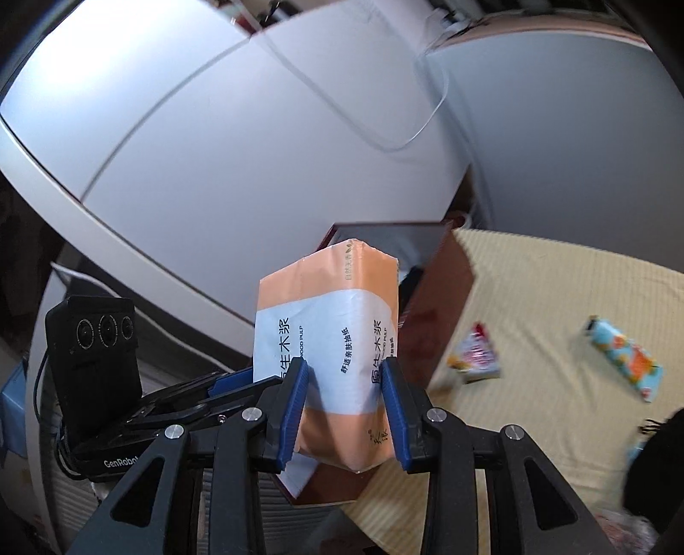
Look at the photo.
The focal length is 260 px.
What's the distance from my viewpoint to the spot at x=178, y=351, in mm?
383 mm.
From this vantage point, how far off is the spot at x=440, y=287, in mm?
253 mm.
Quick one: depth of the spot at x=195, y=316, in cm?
27.2 cm.
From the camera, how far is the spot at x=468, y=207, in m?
0.651 m.
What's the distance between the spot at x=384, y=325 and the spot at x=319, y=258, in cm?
4.6 cm.
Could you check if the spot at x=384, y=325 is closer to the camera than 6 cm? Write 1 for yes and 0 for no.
0
